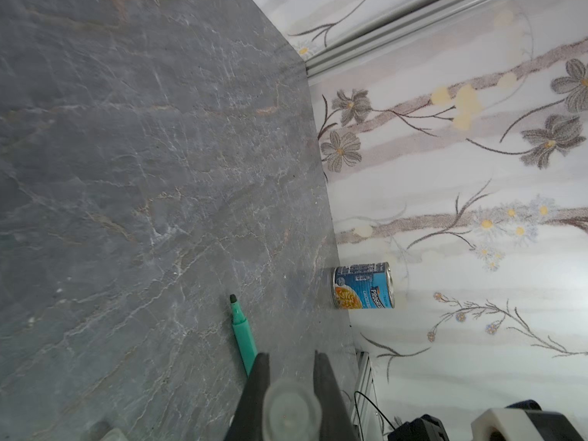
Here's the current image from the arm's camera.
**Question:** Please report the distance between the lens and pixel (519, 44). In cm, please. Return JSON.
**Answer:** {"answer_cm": 51.2}

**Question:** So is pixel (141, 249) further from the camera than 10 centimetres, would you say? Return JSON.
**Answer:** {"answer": true}

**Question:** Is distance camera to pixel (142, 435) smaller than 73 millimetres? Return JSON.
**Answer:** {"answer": false}

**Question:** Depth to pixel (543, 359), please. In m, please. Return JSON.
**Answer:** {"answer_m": 0.563}

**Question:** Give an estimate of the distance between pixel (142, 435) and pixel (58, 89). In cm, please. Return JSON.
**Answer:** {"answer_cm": 20.1}

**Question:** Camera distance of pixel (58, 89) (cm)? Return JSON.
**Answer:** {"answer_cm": 14.7}

